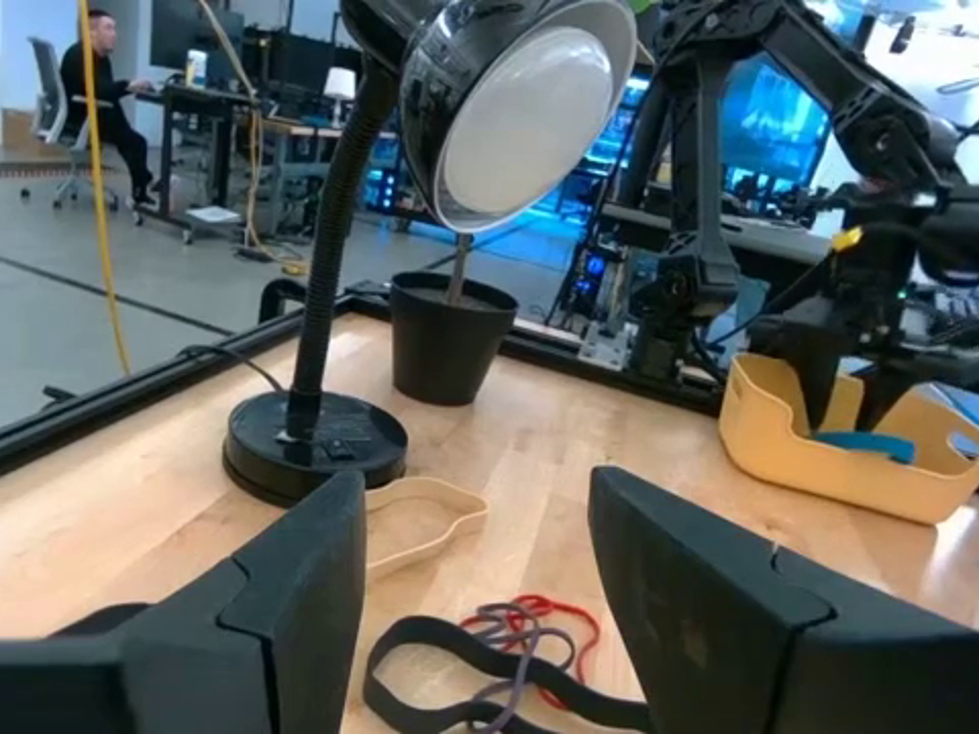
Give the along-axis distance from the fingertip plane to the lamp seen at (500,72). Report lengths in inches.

8.4 inches forward.

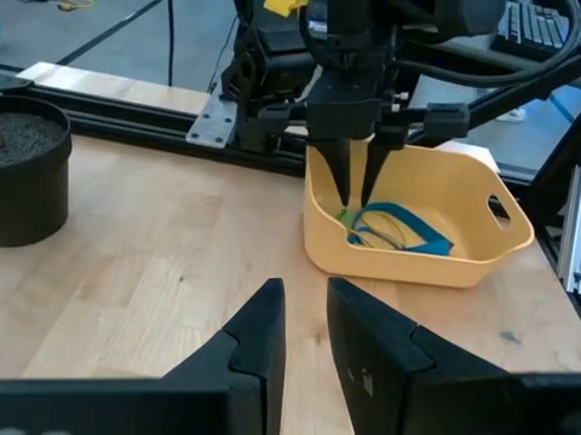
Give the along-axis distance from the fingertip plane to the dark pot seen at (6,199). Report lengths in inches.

7.8 inches forward.

